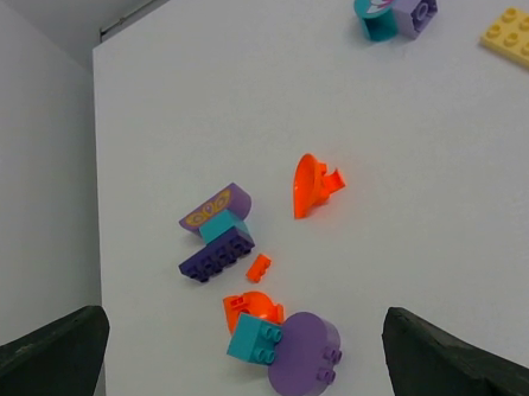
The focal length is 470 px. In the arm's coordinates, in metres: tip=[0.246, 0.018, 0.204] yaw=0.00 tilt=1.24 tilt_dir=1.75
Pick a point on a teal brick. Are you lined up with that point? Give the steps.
Teal brick: pixel (255, 337)
Spot straight below the gripper: (390, 370)
Gap right in the image ≈ -0.077 m
Gap up in the image ≈ 0.021 m
Image right, in the arm's axes = (cos(yaw), sin(yaw)) = (cos(0.00), sin(0.00)) = (1.000, 0.000)
Image up, in the arm's axes = (-sin(yaw), cos(yaw)) = (0.000, 1.000)
Move = gap right * image right + gap up * image up = -0.077 * (1.000, 0.000) + 0.021 * (0.000, 1.000) = (-0.077, 0.021) m
New position = tip + move = (0.246, 0.018) + (-0.077, 0.021) = (0.169, 0.039) m
Length of the move = sqrt((-0.077)^2 + 0.021^2) = 0.080 m
Lined up (within 0.02 m)? 0.080 >= 0.02, so no
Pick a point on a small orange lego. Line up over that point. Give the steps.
Small orange lego: pixel (313, 185)
Spot straight below the gripper: (390, 370)
Gap right in the image ≈ -0.048 m
Gap up in the image ≈ 0.154 m
Image right, in the arm's axes = (cos(yaw), sin(yaw)) = (cos(0.00), sin(0.00)) = (1.000, 0.000)
Image up, in the arm's axes = (-sin(yaw), cos(yaw)) = (0.000, 1.000)
Move = gap right * image right + gap up * image up = -0.048 * (1.000, 0.000) + 0.154 * (0.000, 1.000) = (-0.048, 0.154) m
New position = tip + move = (0.246, 0.018) + (-0.048, 0.154) = (0.198, 0.172) m
Length of the move = sqrt((-0.048)^2 + 0.154^2) = 0.161 m
Lined up to begin with (within 0.02 m)? 0.161 >= 0.02, so no
